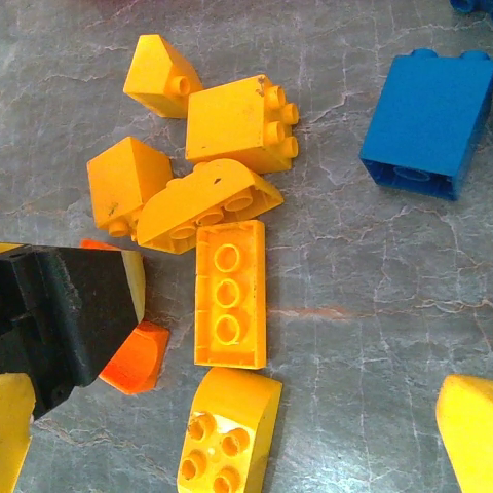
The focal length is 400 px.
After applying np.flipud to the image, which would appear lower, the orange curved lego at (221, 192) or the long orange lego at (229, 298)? the orange curved lego
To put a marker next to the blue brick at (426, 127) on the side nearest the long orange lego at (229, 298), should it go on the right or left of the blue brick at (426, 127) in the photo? left
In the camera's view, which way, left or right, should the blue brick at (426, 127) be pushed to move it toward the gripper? left
